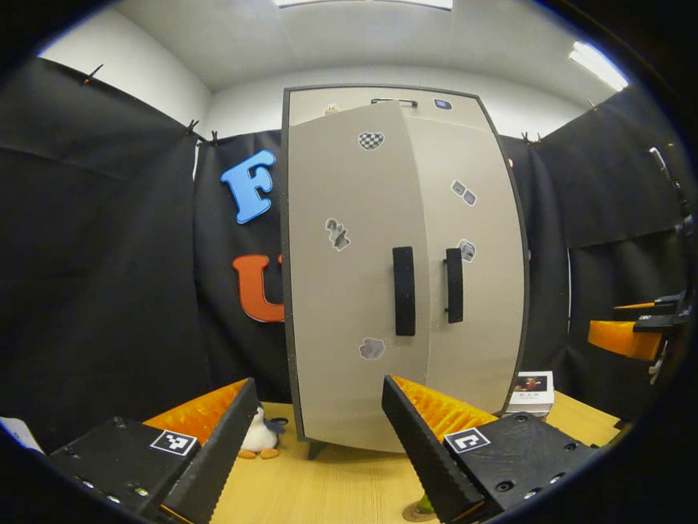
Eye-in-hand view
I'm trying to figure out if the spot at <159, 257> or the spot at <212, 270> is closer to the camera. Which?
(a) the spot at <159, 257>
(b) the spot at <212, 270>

a

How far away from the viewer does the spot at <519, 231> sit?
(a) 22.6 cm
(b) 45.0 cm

b

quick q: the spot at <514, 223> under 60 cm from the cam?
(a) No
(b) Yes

b

